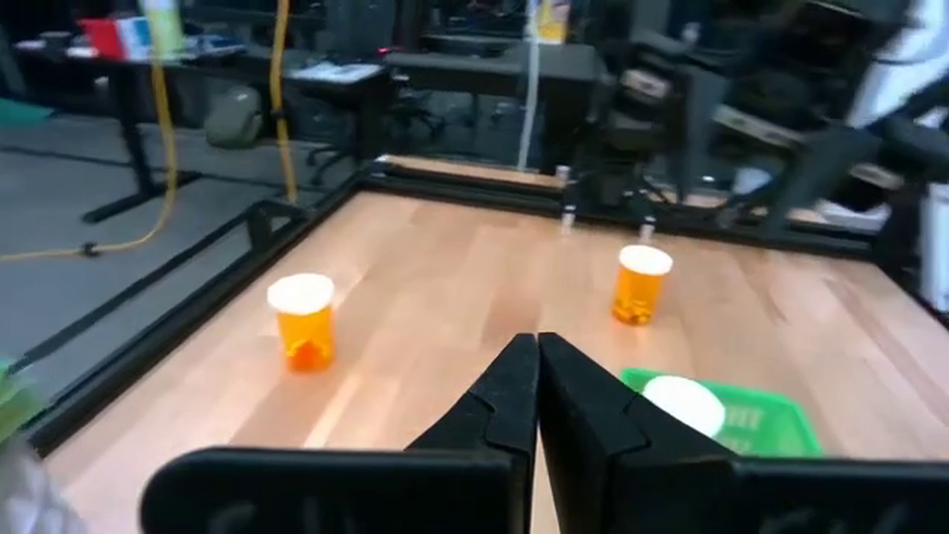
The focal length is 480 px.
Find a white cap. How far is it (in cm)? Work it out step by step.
Pixel: (301, 291)
Opposite edges: (267, 294), (332, 294)
Size in pixels = 332 - 267 = 65 px
Real size ≈ 4.7 cm
Distance from the camera = focal length · real size / size in pixels = 480 · 4.7 / 65 = 34.7 cm
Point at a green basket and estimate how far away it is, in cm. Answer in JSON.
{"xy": [765, 430], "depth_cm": 30.6}
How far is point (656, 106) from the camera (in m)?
0.304
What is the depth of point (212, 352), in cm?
39.1
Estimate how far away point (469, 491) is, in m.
0.035
